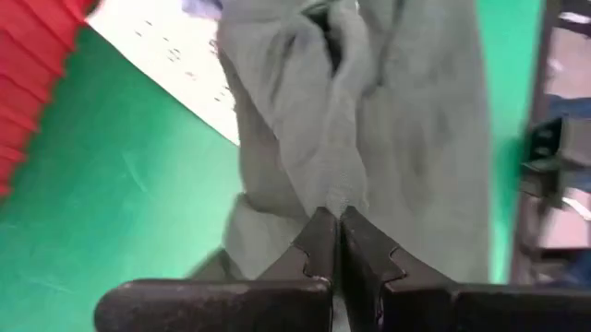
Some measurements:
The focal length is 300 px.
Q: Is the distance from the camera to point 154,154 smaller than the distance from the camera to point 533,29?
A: Yes
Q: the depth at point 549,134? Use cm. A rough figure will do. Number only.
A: 27
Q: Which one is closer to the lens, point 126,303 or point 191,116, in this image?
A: point 126,303
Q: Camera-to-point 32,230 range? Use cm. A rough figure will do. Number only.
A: 27
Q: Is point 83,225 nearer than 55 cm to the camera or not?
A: Yes
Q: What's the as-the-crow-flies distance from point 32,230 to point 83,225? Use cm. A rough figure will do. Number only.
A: 4
